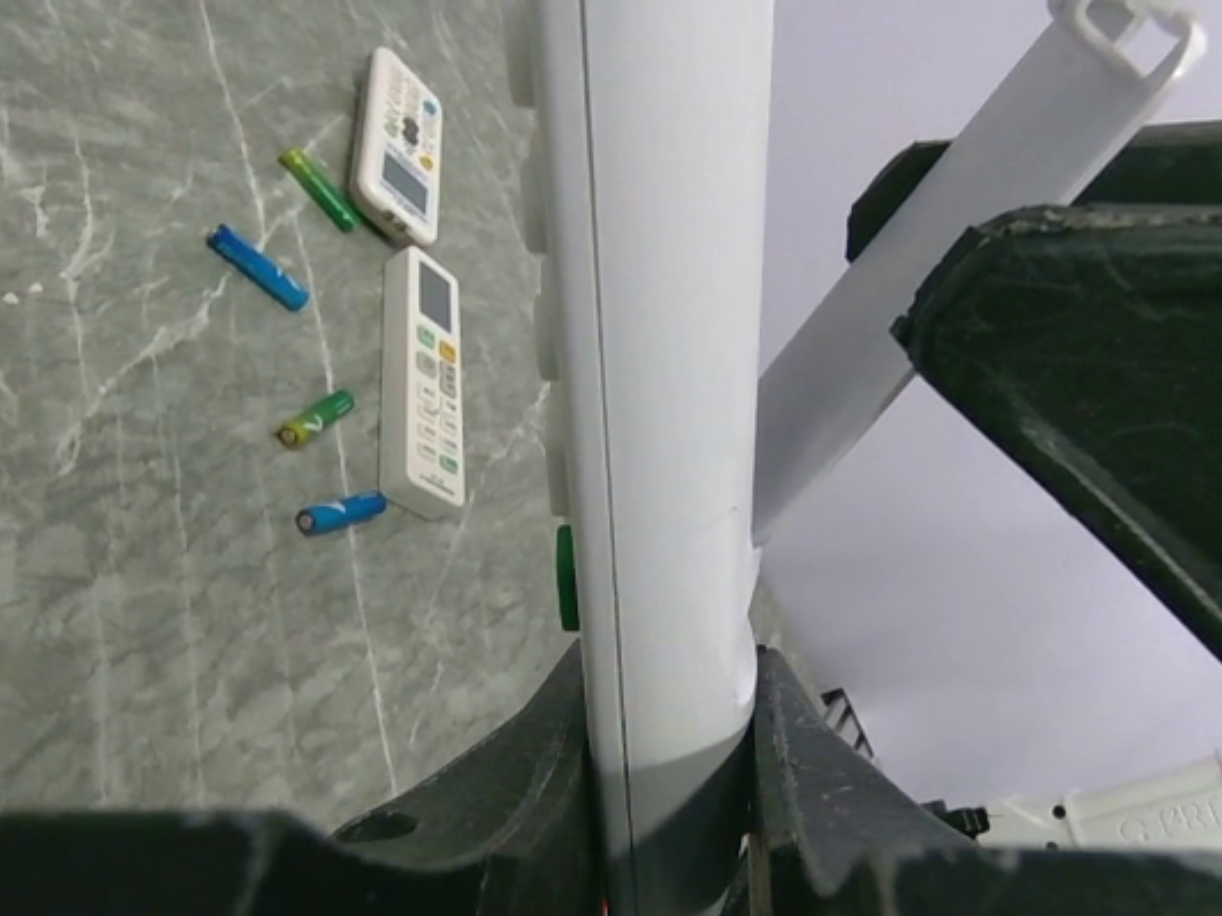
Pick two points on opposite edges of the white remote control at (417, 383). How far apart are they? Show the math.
Real span ≈ 3.9 cm
Opposite edges: (383, 383), (461, 383)
Apparent span = 461 - 383 = 78 px
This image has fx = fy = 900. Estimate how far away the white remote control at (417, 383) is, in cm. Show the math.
Depth = focal length × real span / apparent span = 900 × 3.9 / 78 = 45.0 cm
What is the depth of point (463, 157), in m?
0.59
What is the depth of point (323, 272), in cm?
42.5
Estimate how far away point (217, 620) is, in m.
0.31
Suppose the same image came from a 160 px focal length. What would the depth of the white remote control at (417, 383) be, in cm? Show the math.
Depth = focal length × real span / apparent span = 160 × 3.9 / 78 = 8.0 cm
